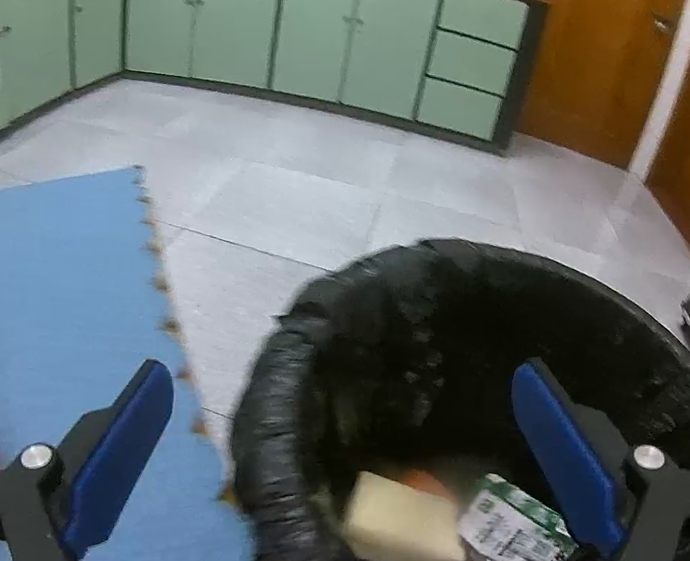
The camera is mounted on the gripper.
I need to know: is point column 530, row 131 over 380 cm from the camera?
No
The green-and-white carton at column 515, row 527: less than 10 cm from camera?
No
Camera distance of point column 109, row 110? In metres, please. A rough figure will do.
1.78 m or so.
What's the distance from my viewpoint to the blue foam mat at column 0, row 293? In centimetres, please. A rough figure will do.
24 cm from the camera.
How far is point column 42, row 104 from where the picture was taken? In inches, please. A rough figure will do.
I'd estimate 64 in.
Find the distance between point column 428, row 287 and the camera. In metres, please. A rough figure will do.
The depth is 0.31 m.
